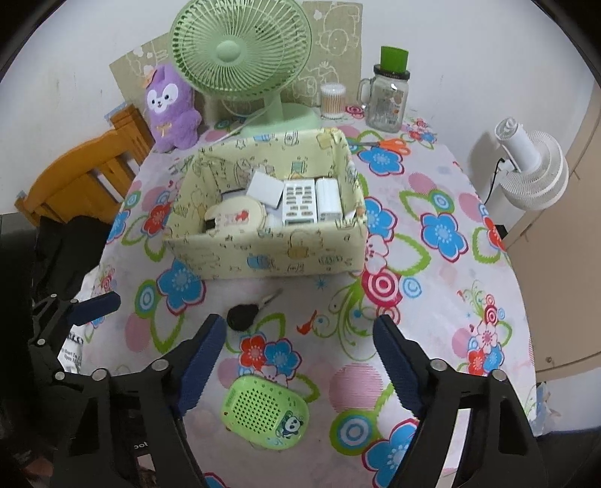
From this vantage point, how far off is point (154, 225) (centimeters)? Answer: 34.3 centimeters
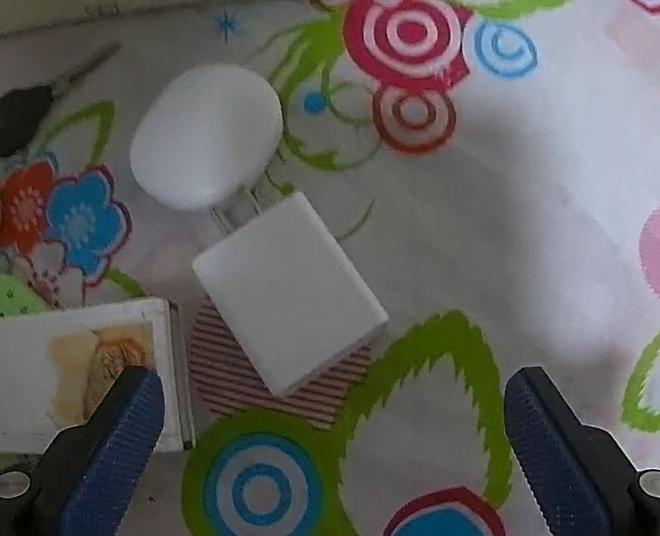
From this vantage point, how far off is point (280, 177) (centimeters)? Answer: 18.1 centimeters
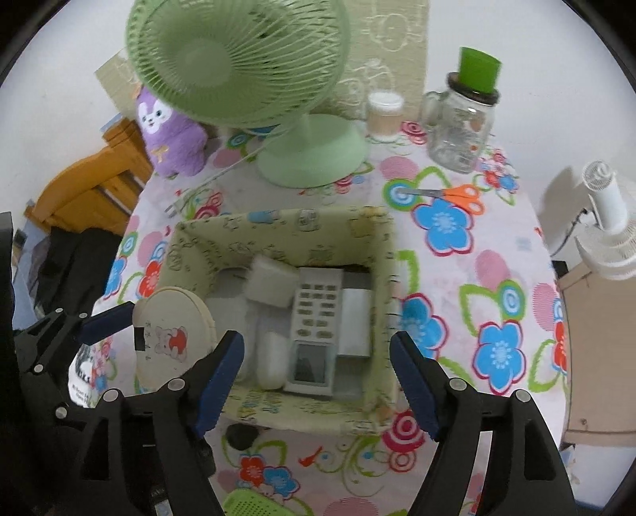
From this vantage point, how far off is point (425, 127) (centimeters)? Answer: 29.8 centimeters
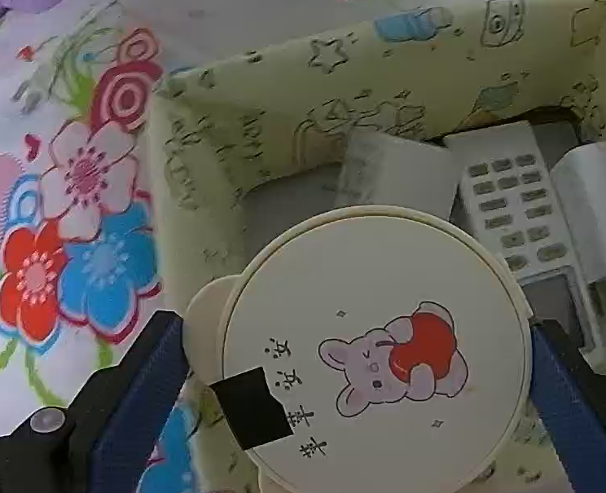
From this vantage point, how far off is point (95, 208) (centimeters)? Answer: 26.3 centimeters
